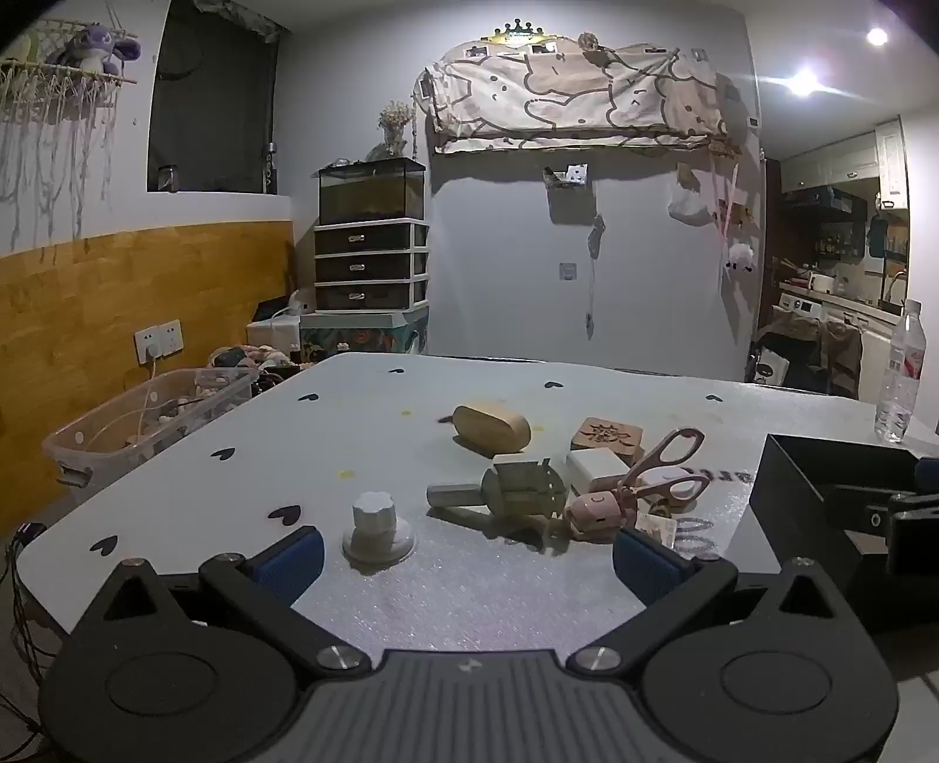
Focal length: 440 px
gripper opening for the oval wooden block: 1.9 inches
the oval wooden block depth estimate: 16.9 inches
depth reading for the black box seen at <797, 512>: 9.5 inches
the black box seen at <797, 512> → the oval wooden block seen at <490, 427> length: 11.4 inches
